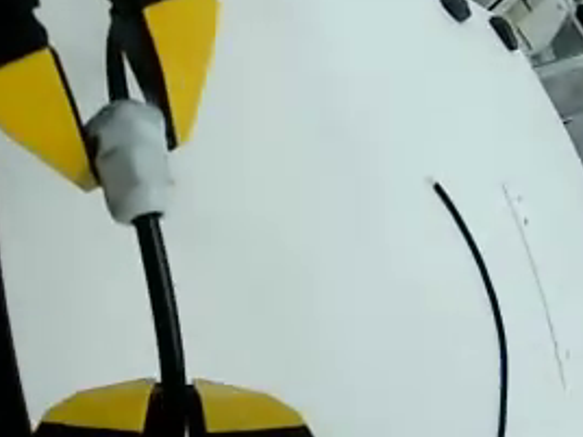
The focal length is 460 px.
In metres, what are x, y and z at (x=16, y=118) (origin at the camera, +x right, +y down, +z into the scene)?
(-0.061, -0.022, 0.088)

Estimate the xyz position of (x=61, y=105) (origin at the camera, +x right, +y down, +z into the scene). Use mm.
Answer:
(-52, -26, 93)

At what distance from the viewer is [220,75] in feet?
1.09

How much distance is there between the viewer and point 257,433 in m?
0.09

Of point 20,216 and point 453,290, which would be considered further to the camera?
point 453,290

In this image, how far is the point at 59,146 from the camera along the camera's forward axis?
9.9 centimetres

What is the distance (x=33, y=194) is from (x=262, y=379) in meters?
0.16

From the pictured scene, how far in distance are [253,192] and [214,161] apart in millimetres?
33

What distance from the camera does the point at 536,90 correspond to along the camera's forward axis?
957 mm

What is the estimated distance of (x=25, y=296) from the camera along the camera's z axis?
190mm

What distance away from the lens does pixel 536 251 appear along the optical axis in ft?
1.84

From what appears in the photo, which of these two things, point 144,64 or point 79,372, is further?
point 79,372

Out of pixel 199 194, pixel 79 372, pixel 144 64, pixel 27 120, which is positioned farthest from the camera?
pixel 199 194

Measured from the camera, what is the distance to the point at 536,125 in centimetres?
81.0

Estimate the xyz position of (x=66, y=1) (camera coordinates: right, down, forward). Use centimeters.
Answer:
(-15.6, -15.7, 27.4)

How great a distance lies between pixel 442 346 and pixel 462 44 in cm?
56.7

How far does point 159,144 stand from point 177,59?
0.02 metres

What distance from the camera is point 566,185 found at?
79.2 centimetres

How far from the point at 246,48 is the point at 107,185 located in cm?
29.1

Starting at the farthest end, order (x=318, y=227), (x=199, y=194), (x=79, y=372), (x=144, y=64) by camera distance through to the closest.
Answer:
(x=318, y=227) > (x=199, y=194) > (x=79, y=372) > (x=144, y=64)

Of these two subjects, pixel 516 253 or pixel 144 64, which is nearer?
pixel 144 64

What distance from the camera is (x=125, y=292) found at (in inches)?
8.80

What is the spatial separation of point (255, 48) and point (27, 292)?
27.3 cm
